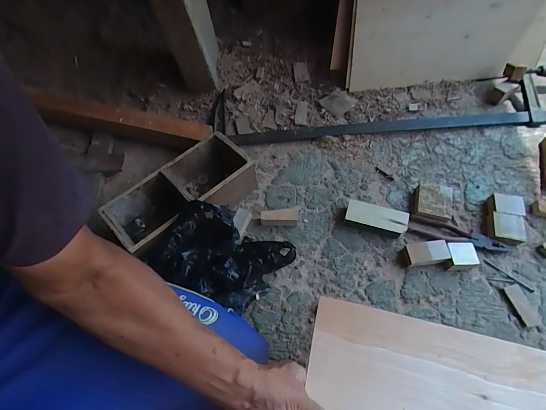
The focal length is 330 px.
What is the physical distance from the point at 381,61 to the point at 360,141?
1.146ft

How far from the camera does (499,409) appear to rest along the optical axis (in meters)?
0.452

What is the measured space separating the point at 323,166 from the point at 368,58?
33.4 centimetres

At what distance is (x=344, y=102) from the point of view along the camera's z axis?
875 mm

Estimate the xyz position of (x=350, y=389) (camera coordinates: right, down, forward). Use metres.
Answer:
(0.106, 0.254, 0.457)

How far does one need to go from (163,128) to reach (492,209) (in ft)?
2.551

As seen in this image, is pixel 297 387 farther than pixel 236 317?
No

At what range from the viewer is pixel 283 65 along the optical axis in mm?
935

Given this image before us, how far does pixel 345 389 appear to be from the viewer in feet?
1.497

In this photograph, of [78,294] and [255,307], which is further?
[255,307]

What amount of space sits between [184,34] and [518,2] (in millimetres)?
792

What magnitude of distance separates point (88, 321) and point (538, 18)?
1.140m

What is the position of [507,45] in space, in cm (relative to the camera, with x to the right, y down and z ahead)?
(62.0, -42.3, 88.2)

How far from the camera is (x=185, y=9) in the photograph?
702 millimetres

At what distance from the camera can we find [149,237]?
0.617m

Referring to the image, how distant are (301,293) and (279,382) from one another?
0.271 m

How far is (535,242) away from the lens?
69.3 centimetres

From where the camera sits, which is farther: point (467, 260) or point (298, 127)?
point (298, 127)

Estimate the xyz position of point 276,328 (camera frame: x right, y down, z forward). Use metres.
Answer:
(0.006, 0.233, 0.628)

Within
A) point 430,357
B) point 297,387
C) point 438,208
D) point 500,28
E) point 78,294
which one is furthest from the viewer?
point 500,28

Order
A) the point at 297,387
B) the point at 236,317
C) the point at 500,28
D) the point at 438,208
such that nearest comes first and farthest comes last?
the point at 297,387 < the point at 236,317 < the point at 438,208 < the point at 500,28

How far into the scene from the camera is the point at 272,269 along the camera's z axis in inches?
25.97

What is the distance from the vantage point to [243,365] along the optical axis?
394 mm
